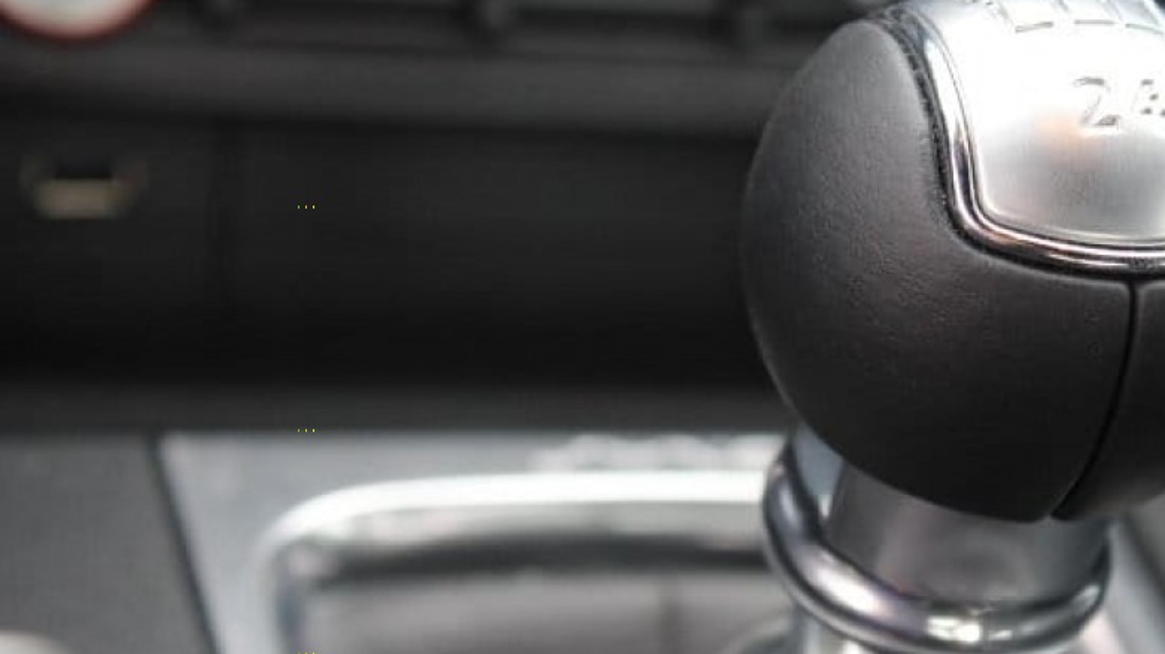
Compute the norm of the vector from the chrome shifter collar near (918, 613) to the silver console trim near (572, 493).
0.11 m

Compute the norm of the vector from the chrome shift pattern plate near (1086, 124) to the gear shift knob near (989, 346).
0.02 m

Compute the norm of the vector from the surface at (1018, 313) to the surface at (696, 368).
0.18 m

